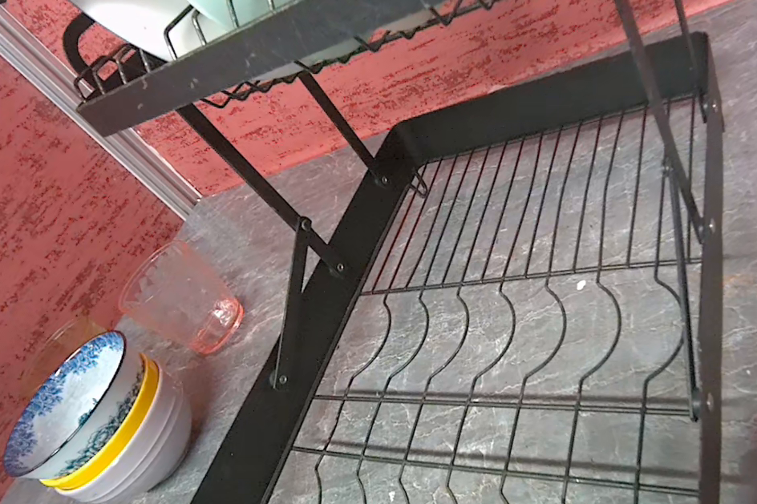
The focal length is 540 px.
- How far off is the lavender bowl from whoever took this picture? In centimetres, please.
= 43.4
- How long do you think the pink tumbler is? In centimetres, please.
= 11.4
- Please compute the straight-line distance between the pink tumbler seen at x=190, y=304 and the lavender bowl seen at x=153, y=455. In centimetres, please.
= 14.1
